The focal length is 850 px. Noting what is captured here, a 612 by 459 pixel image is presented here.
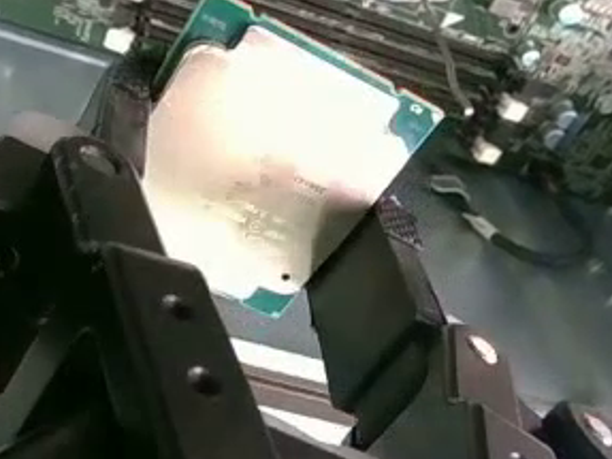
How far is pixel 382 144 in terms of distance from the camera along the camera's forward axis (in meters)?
0.150

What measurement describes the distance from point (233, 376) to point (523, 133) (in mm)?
287

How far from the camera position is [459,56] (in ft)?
1.060

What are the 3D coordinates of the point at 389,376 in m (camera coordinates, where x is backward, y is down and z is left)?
(-0.135, 0.023, -0.013)

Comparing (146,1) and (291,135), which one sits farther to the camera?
(146,1)

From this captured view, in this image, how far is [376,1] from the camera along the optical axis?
312mm

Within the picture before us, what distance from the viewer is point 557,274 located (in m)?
0.318

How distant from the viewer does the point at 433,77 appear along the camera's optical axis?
32.9cm

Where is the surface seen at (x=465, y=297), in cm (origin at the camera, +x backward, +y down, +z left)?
(-28.8, 2.2, -5.2)

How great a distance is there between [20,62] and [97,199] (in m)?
0.206

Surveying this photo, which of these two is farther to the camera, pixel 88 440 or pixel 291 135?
pixel 291 135

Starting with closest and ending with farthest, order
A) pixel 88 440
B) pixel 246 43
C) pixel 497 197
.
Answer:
pixel 88 440, pixel 246 43, pixel 497 197

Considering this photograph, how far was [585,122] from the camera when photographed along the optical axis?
35.0cm

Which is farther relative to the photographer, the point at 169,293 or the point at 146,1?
the point at 146,1

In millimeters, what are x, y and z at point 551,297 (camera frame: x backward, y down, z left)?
(-305, 23, -83)

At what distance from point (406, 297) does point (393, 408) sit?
0.061 ft

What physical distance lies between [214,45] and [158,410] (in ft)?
0.254

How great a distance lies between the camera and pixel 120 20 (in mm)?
288

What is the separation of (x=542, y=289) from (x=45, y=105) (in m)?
0.182

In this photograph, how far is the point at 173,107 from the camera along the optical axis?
0.455 ft

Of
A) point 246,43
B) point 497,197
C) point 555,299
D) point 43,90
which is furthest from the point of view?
point 497,197

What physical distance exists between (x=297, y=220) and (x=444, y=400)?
50 millimetres

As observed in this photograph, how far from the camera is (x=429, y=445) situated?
111 millimetres
